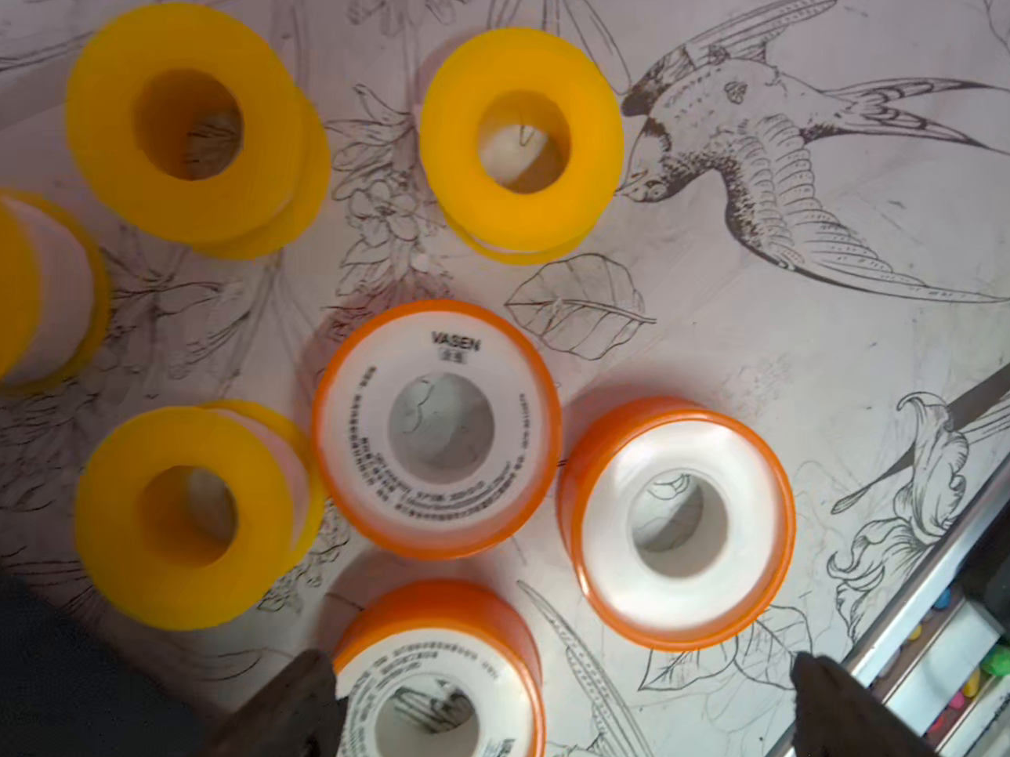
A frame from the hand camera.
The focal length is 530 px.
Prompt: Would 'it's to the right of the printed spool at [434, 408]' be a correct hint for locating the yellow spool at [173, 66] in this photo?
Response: No.

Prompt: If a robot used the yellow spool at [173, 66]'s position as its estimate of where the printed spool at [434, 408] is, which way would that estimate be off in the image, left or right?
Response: Left.

